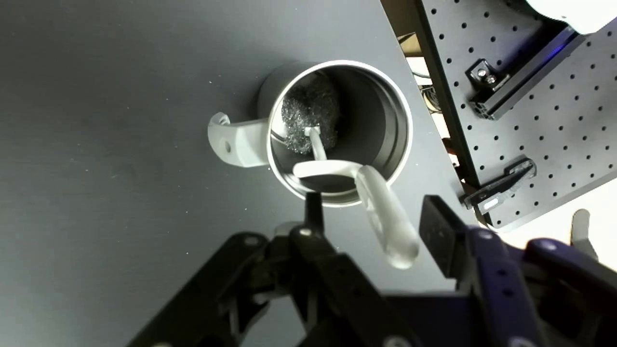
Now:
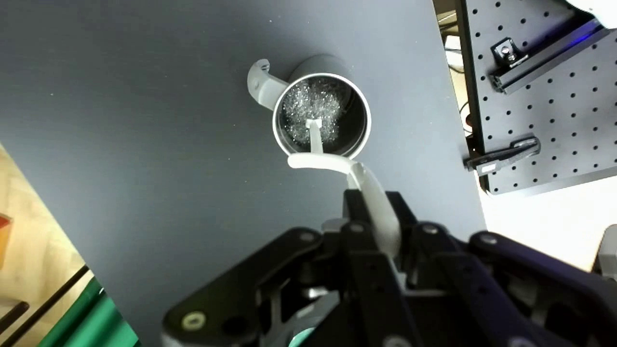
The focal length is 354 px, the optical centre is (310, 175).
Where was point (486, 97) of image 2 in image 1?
[470, 125]
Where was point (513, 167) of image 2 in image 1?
[512, 196]
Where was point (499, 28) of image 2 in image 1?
[470, 50]
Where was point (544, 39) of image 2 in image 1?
[518, 54]
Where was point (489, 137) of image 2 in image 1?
[481, 167]
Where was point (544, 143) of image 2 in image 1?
[538, 163]
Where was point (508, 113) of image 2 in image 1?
[495, 138]
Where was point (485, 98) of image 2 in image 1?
[469, 127]
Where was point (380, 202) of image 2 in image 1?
moved
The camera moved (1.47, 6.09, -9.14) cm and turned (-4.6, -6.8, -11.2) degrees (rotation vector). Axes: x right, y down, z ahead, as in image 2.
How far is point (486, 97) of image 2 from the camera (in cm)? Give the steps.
Match in image 1: (470, 125)
Lens distortion: small
With the camera's turn undone = (470, 125) rotated by (4.6, 6.8, 11.2) degrees = (536, 131)
Disparity in x = 536 - 486 = 50 px
Pixels from centre = 536 - 310 = 226 px
Depth = (focal length * move right - pixels from centre * move ahead) / disparity = (354 * 1.47 - 226 * (-9.14)) / 50 = (520.38 - (-2065.64)) / 50 = 2586.02 / 50 = 51.7 cm
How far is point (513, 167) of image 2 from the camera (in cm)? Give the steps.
Match in image 1: (512, 196)
Lens distortion: small
With the camera's turn undone = (512, 196) rotated by (4.6, 6.8, 11.2) degrees = (564, 214)
Disparity in x = 564 - 513 = 51 px
Pixels from centre = 564 - 310 = 254 px
Depth = (focal length * move right - pixels from centre * move ahead) / disparity = (354 * 1.47 - 254 * (-9.14)) / 51 = (520.38 - (-2321.56)) / 51 = 2841.94 / 51 = 55.7 cm
